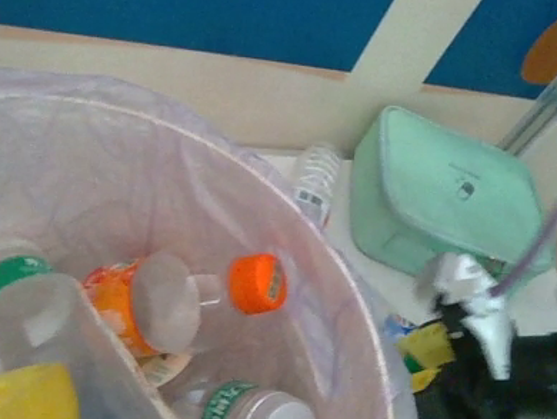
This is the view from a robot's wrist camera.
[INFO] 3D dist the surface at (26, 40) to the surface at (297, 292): 41.8 cm
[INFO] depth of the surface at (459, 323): 36.5 cm
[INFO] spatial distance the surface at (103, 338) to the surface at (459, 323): 22.9 cm
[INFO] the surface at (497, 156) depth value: 81.1 cm
